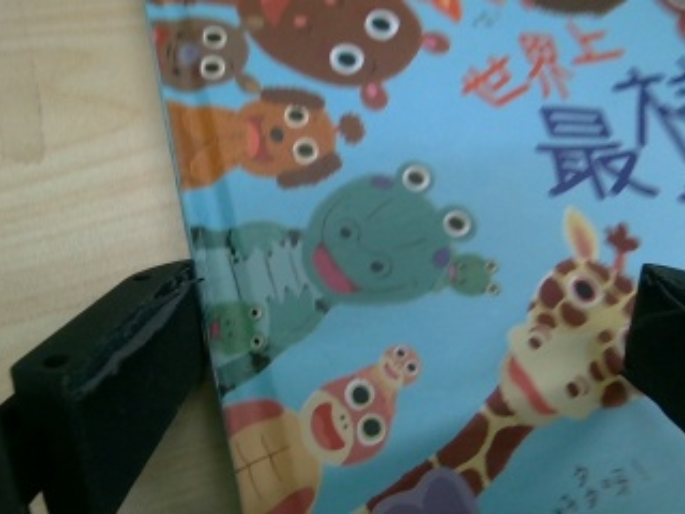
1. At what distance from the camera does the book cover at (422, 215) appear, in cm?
about 10.9cm
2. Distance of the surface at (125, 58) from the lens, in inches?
about 5.3in
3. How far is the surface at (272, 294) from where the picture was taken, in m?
about 0.099m
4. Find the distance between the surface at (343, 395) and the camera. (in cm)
about 9.4cm
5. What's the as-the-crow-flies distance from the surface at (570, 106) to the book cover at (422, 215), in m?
about 0.063m
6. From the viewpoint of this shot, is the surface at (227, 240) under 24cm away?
yep
